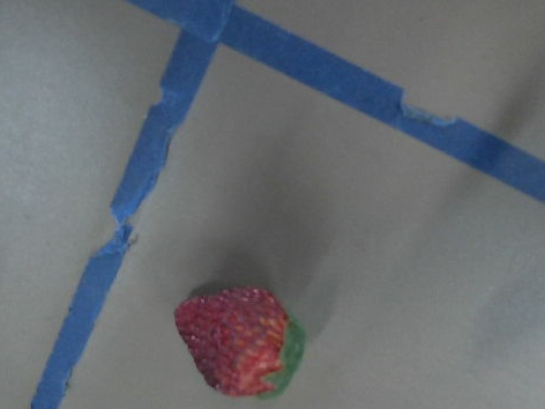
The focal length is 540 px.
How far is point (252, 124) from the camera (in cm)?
14.5
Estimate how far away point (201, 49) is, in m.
0.137
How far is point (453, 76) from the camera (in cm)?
13.7
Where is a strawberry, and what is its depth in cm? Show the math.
Location: (245, 343)
Endpoints: (220, 292), (274, 395)
Size in the image = √((274 − 220)² + (395 − 292)²) = 116 px
Physical size ≈ 3.3 cm
Distance = focal length × physical size ÷ size in the image = 540 × 3.3 ÷ 116 = 15.4 cm
